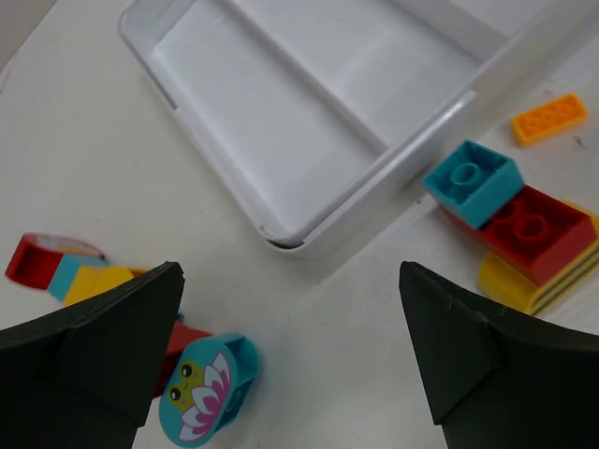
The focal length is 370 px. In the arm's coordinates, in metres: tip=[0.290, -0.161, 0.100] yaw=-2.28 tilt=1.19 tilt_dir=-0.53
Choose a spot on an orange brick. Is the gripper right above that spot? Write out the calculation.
Orange brick: at (549, 119)
Where the gripper would land: (351, 289)
Gap right in the picture ≈ 0.117 m
Gap up in the picture ≈ 0.085 m
Picture right, in the arm's axes = (cos(yaw), sin(yaw)) = (cos(-2.28), sin(-2.28)) = (-0.651, -0.759)
Picture up, in the arm's axes = (-sin(yaw), cos(yaw)) = (0.759, -0.651)
Move = gap right * picture right + gap up * picture up = 0.117 * (-0.651, -0.759) + 0.085 * (0.759, -0.651) = (-0.012, -0.144) m
New position = tip + move = (0.290, -0.161) + (-0.012, -0.144) = (0.278, -0.305) m
Length of the move = sqrt((-0.012)^2 + (-0.144)^2) = 0.144 m
Lined up (within 0.02 m)? 0.144 >= 0.02, so no
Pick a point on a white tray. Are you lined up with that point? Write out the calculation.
White tray: at (316, 105)
Where the gripper would land: (351, 289)
Gap right in the picture ≈ -0.015 m
Gap up in the picture ≈ 0.127 m
Picture right, in the arm's axes = (cos(yaw), sin(yaw)) = (cos(-2.28), sin(-2.28)) = (-0.651, -0.759)
Picture up, in the arm's axes = (-sin(yaw), cos(yaw)) = (0.759, -0.651)
Move = gap right * picture right + gap up * picture up = -0.015 * (-0.651, -0.759) + 0.127 * (0.759, -0.651) = (0.106, -0.071) m
New position = tip + move = (0.290, -0.161) + (0.106, -0.071) = (0.396, -0.232) m
Length of the move = sqrt(0.106^2 + (-0.071)^2) = 0.128 m
Lined up (within 0.02 m)? 0.128 >= 0.02, so no
